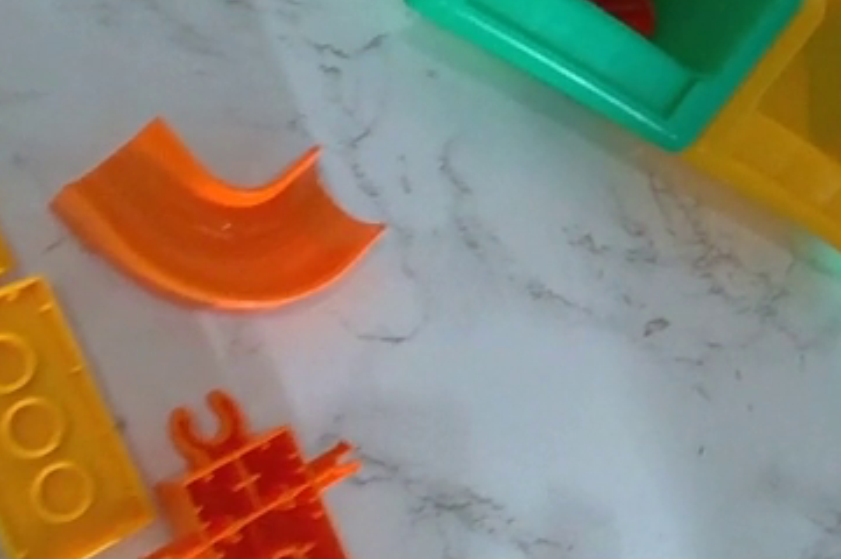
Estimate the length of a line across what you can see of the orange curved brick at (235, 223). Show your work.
Actual size ≈ 8.3 cm
Opposite edges: (61, 189), (368, 250)
Apparent size = √((368 − 61)² + (250 − 189)²) = 313 px
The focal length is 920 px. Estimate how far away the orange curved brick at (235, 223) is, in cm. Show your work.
Distance = focal length × actual size ÷ apparent size = 920 × 8.3 ÷ 313 = 24.4 cm
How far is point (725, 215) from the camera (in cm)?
38.5
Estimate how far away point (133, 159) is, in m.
0.234
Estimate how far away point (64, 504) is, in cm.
20.5
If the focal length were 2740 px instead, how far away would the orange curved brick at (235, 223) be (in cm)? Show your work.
Distance = focal length × actual size ÷ apparent size = 2740 × 8.3 ÷ 313 = 72.7 cm
